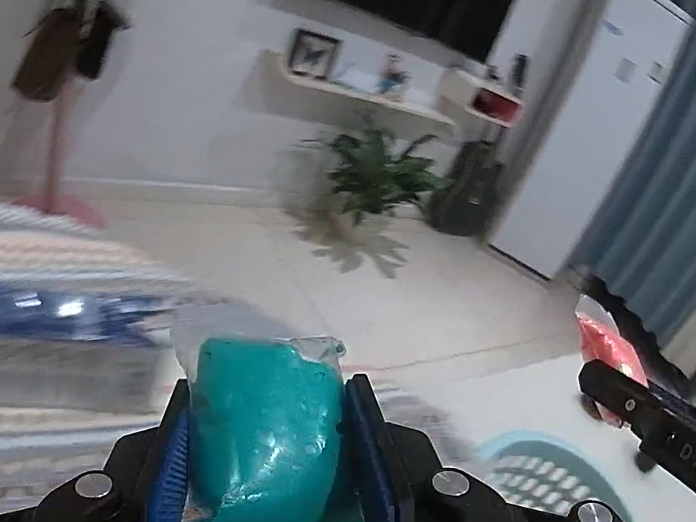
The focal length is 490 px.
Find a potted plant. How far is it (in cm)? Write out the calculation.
Pixel: (375, 177)
Opposite edges: (367, 125), (393, 210)
Size in pixels = sqrt((393 - 367)^2 + (210 - 125)^2) = 89 px
Real size: about 35.5 cm
Distance = focal length * real size / size in pixels = 490 * 35.5 / 89 = 195.4 cm
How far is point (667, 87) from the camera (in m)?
1.926
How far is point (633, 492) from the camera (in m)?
0.790
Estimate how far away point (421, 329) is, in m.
1.749
